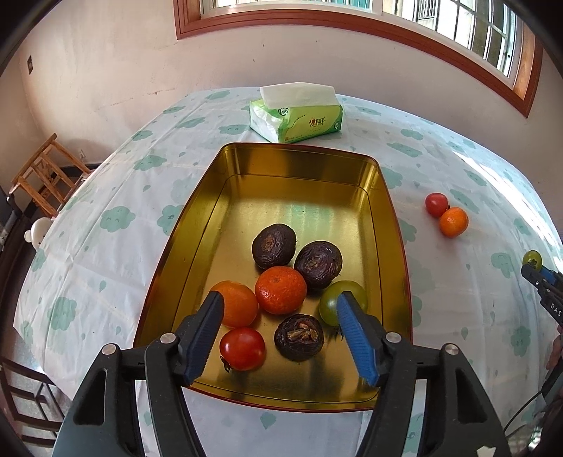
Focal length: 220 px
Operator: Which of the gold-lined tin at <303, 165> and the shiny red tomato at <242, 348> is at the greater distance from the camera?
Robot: gold-lined tin
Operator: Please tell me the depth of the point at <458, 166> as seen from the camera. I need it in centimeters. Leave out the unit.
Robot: 31.6
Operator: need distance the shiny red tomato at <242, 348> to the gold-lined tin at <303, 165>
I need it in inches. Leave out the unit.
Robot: 7.9
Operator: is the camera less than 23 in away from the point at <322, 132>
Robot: yep
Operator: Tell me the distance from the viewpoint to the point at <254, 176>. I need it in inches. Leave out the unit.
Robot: 10.3
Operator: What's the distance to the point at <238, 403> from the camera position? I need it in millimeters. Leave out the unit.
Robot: 90
